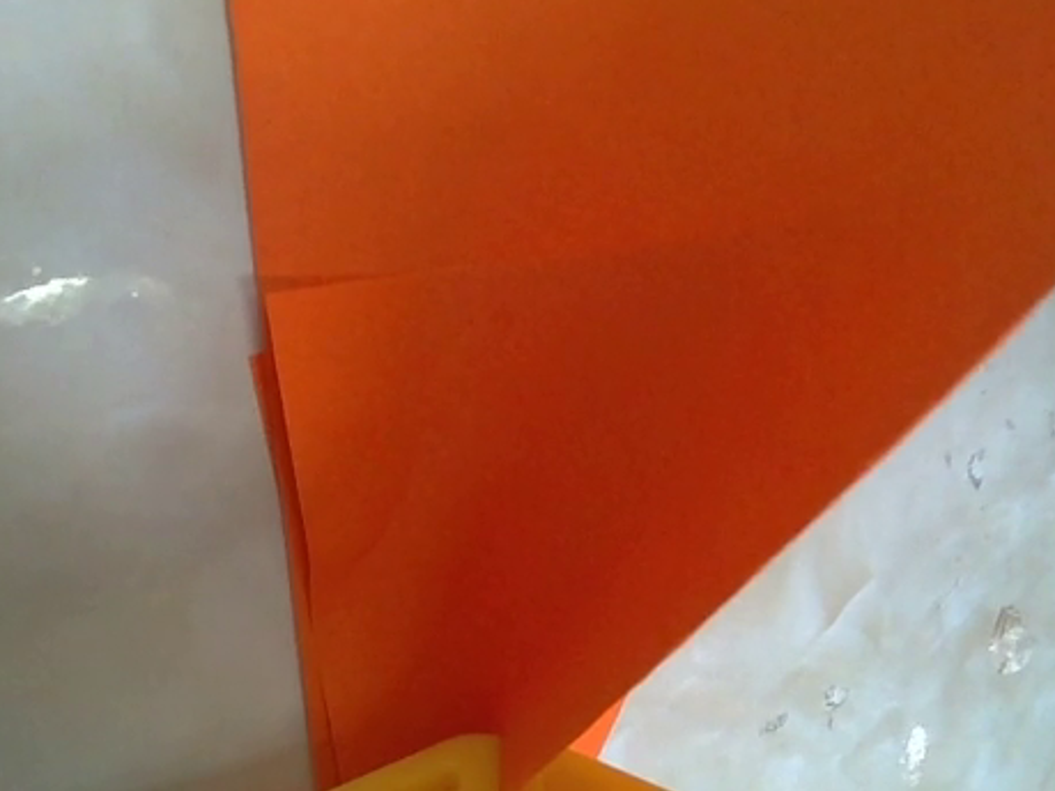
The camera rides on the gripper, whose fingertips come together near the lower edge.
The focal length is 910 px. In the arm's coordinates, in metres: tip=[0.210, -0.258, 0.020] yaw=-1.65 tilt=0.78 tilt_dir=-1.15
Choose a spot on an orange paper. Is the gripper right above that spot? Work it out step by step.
Orange paper: at (651, 194)
Spot straight below the gripper: (455, 758)
Error right in the picture ≈ 0.012 m
Error up in the picture ≈ 0.060 m
Picture right, in the arm's axes = (cos(yaw), sin(yaw)) = (cos(-1.65), sin(-1.65)) = (-0.079, -0.997)
Picture up, in the arm's axes = (-sin(yaw), cos(yaw)) = (0.997, -0.079)
Move = error right × picture right + error up × picture up = 0.012 × (-0.079, -0.997) + 0.060 × (0.997, -0.079) = (0.059, -0.017) m
New position = tip + move = (0.210, -0.258) + (0.059, -0.017) = (0.269, -0.275) m
Distance to move = √(0.059² + (-0.017)²) = 0.061 m
Lined up (within 0.02 m)? 0.061 ≥ 0.02, so no
